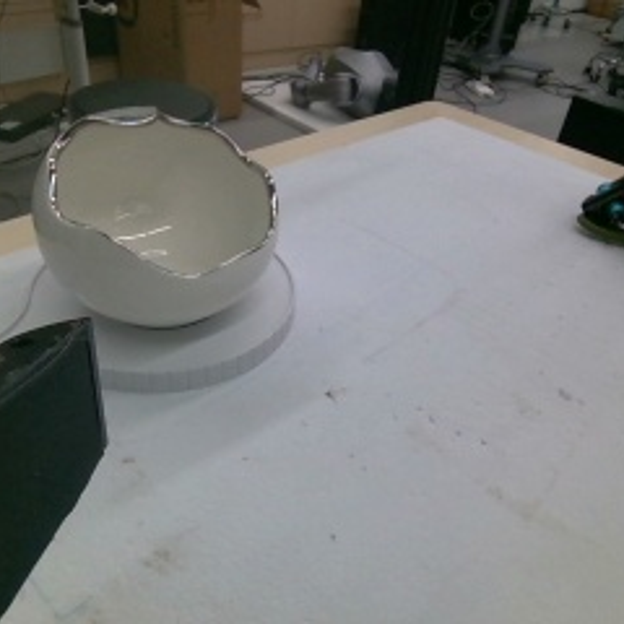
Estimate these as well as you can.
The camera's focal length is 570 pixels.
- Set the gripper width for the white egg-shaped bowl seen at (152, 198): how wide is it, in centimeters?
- Looks like 12.8 centimeters.
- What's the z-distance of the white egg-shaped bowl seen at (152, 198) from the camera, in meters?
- 0.361 meters, roughly.
